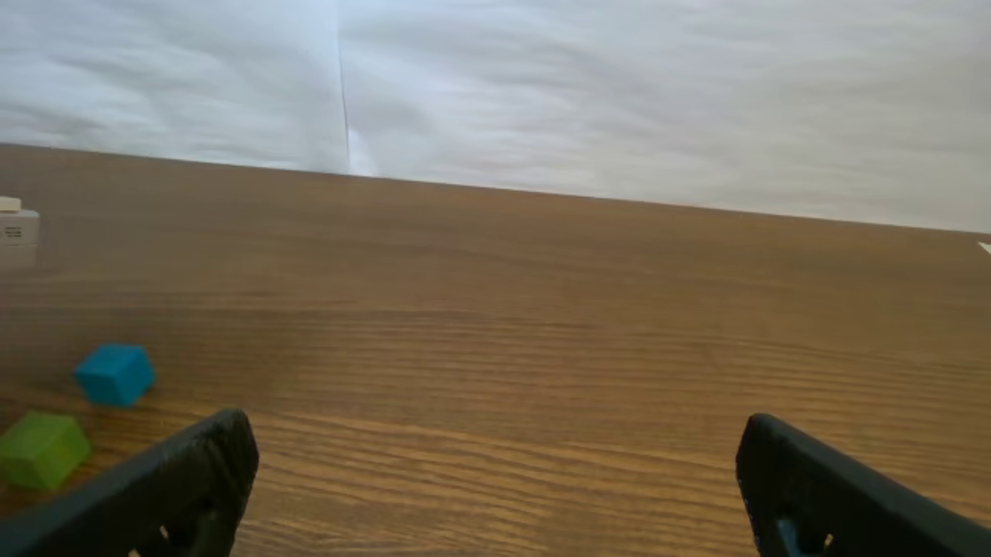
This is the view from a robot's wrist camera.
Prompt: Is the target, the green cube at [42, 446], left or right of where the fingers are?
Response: left

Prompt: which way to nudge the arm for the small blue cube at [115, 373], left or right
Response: left

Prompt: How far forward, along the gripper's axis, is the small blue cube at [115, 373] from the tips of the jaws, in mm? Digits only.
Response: 161

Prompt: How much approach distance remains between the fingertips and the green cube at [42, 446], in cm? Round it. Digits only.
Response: 11

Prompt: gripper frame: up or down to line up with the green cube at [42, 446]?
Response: down

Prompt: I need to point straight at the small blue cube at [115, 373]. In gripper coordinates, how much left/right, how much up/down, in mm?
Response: left: 228 and down: 115

